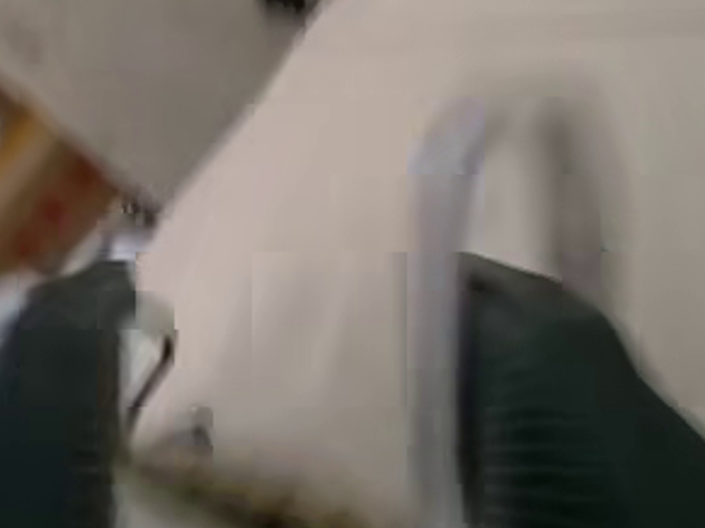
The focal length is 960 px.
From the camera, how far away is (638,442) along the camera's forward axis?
0.072 m

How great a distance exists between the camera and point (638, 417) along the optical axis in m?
0.073

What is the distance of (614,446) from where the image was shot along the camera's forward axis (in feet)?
0.232

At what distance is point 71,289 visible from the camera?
87 millimetres

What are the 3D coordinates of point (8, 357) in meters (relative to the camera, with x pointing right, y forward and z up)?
(-0.028, 0.075, -0.008)

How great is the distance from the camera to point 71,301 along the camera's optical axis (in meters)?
0.084

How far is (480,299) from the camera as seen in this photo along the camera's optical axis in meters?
0.088

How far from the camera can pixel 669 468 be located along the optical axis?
0.071 meters

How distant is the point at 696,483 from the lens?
0.231 feet

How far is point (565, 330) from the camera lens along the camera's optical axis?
0.263ft
